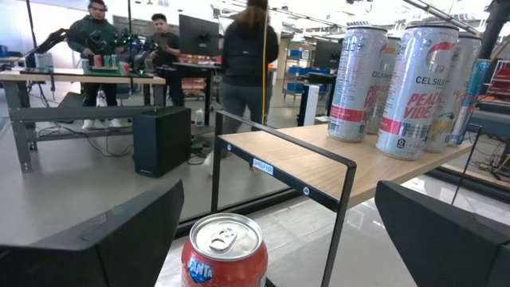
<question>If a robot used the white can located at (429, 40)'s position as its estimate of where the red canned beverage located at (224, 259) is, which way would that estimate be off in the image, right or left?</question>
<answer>right</answer>
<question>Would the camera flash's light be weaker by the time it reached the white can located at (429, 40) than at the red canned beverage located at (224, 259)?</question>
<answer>yes</answer>
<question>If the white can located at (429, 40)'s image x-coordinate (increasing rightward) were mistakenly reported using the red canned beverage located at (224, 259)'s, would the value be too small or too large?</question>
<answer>too small</answer>
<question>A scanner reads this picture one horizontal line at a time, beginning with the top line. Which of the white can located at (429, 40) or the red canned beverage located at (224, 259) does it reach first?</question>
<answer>the white can</answer>
